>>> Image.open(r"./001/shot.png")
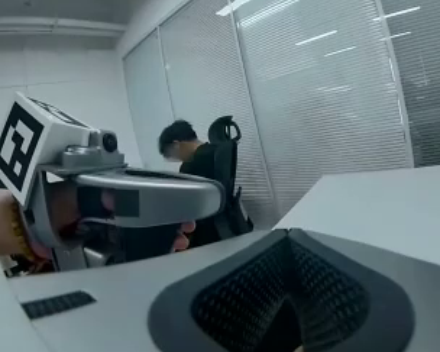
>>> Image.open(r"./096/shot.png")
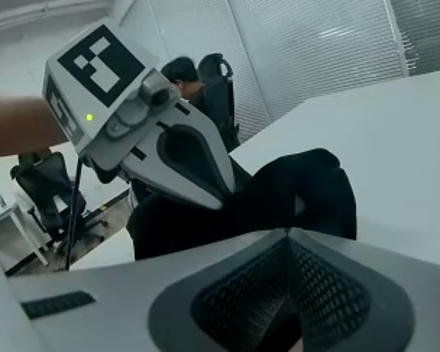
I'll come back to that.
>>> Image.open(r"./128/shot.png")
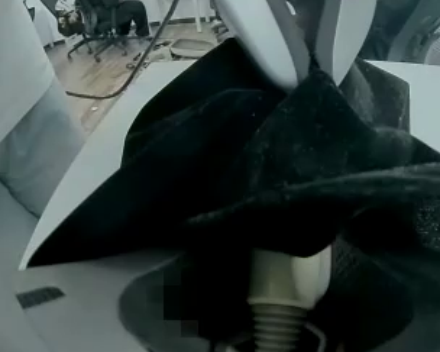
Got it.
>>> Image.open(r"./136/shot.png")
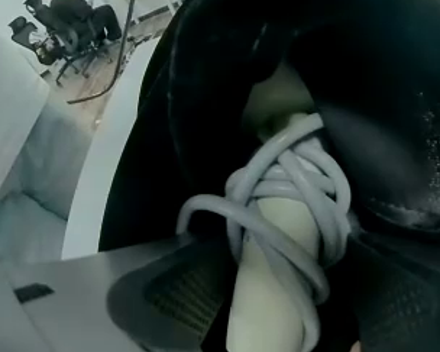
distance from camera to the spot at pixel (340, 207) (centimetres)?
8.1 cm
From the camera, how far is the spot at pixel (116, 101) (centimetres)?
28.1 cm
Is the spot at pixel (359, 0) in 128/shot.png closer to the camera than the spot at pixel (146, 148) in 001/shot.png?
Yes
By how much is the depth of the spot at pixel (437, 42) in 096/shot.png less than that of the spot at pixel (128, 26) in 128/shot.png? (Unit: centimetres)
174.4 cm
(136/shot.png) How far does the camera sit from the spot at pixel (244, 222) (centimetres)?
8.7 cm
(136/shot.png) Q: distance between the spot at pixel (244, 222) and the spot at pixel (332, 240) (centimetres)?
3.6 cm
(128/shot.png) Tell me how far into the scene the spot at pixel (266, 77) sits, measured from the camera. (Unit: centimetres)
7.7 cm
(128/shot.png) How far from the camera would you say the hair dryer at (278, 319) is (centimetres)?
8.7 cm
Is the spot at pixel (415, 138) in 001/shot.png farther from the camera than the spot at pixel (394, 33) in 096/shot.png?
Yes
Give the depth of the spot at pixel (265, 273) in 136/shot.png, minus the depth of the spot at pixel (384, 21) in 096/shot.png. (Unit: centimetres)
-64.3 cm
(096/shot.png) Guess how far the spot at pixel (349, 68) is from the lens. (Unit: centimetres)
101.5 cm
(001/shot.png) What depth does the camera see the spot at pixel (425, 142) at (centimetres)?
85.8 cm
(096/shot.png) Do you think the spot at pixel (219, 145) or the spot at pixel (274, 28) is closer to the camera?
The spot at pixel (219, 145)
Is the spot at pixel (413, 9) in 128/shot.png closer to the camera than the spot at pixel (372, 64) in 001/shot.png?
Yes
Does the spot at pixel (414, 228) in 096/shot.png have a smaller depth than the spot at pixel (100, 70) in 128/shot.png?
Yes
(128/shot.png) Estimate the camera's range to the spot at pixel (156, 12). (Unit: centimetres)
263.1 cm
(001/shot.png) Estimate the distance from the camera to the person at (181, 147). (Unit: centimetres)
141.5 cm
